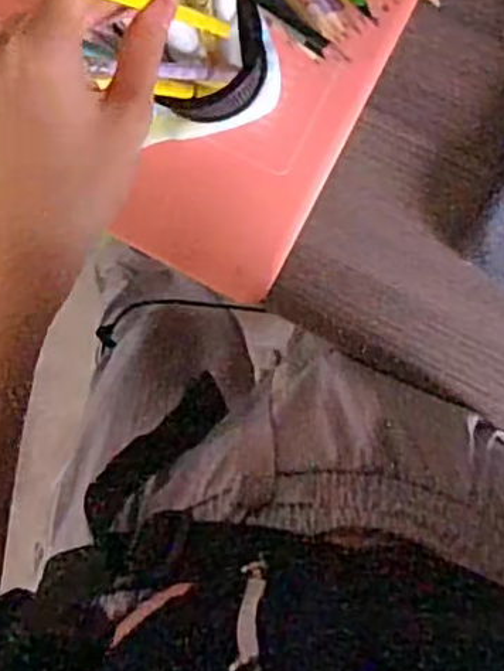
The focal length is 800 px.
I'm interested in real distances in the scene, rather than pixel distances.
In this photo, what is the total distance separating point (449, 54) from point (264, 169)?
135 millimetres

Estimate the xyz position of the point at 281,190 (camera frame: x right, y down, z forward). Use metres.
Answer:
(0.018, -0.091, 0.492)

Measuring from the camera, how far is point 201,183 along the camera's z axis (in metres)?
0.484

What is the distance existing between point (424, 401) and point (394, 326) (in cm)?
5.5

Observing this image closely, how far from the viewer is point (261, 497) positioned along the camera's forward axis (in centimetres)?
39.2

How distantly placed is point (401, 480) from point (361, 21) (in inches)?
10.24

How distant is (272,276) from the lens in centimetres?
50.0

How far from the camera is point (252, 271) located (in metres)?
0.499

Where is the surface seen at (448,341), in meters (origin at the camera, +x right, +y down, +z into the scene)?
(0.120, 0.001, 0.499)

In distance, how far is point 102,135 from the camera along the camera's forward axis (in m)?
0.273

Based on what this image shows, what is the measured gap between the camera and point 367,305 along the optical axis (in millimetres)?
502

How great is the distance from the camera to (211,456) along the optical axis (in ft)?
1.443

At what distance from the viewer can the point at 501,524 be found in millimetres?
399

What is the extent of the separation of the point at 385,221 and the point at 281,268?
71mm

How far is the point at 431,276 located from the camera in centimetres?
49.3

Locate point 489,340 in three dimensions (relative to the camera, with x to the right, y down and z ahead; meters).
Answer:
(0.145, 0.000, 0.498)

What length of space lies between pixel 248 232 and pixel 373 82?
0.121 m
